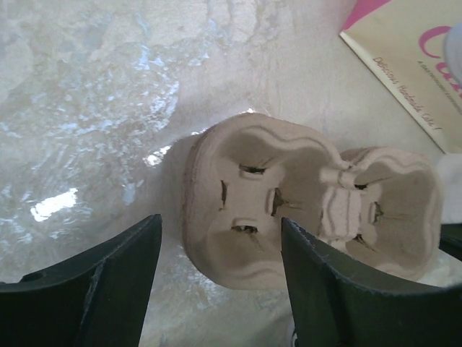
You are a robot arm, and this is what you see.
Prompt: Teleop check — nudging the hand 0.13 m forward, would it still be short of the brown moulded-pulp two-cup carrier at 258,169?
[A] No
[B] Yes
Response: A

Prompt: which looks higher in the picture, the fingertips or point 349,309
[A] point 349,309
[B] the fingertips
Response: B

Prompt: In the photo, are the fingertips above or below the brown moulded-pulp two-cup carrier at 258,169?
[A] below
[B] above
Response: A

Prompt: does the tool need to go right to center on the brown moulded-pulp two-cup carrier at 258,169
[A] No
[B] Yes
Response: B

